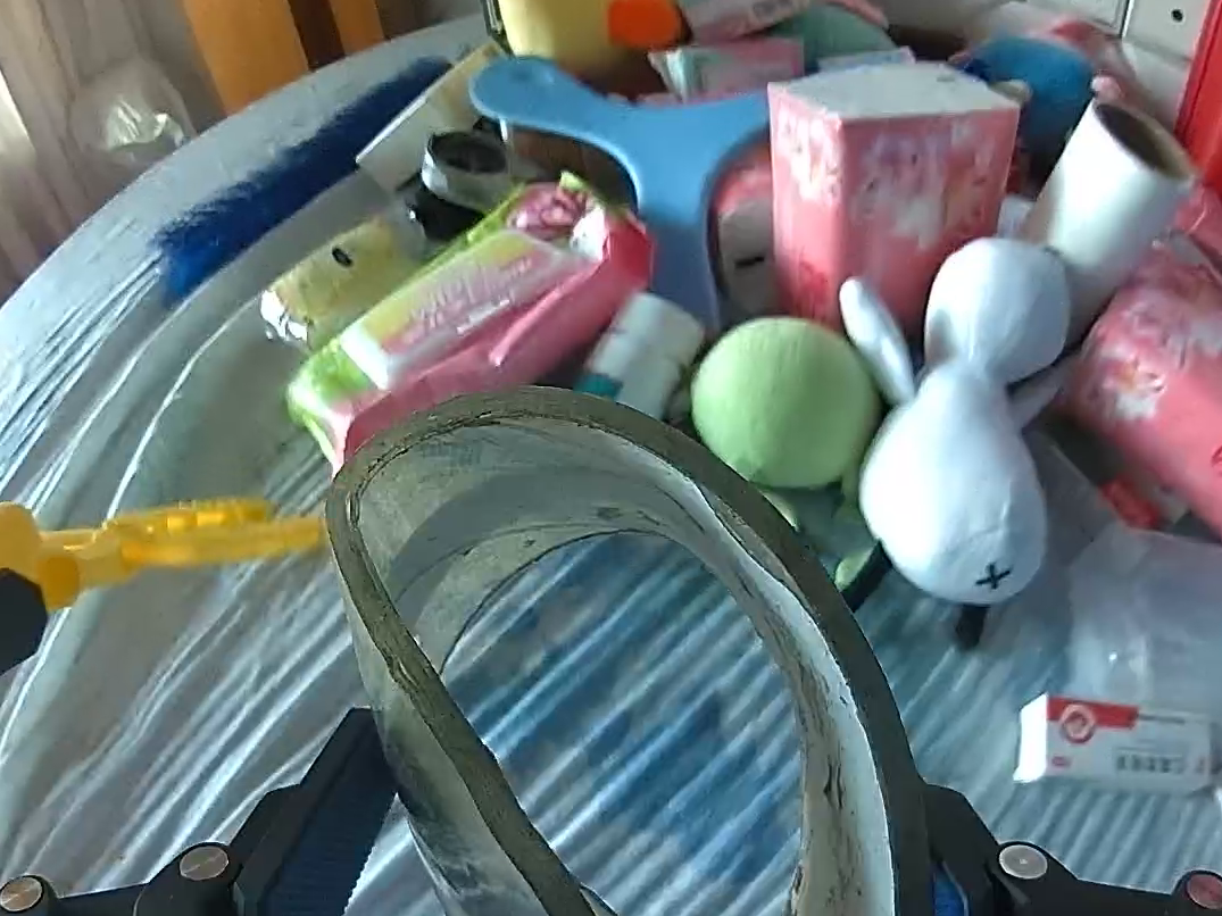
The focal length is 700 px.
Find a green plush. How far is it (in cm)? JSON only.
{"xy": [782, 398], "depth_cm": 21.9}
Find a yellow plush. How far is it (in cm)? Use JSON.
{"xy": [585, 18], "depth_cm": 33.2}
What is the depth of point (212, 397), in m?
0.290
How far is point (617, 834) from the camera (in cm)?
18.7
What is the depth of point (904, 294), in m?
0.235
